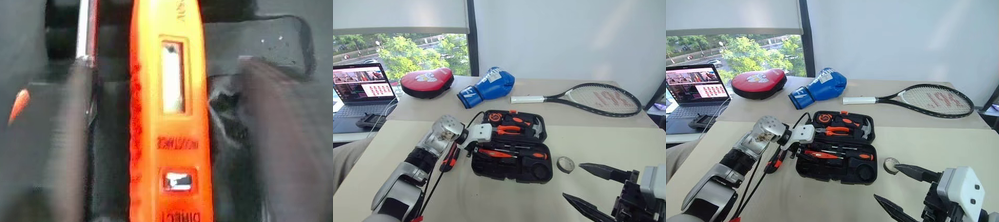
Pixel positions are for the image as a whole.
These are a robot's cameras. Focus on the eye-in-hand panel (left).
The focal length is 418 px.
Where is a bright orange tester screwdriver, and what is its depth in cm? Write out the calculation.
Position in the image: (159, 101)
Edges: (130, 59), (205, 56)
Size in pixels = √((205 − 130)² + (59 − 56)²) = 75 px
Physical size ≈ 1.9 cm
Distance = focal length × physical size ÷ size in pixels = 418 × 1.9 ÷ 75 = 10.6 cm
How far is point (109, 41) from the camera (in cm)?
11.7
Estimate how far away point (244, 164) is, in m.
0.099
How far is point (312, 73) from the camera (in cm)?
11.5
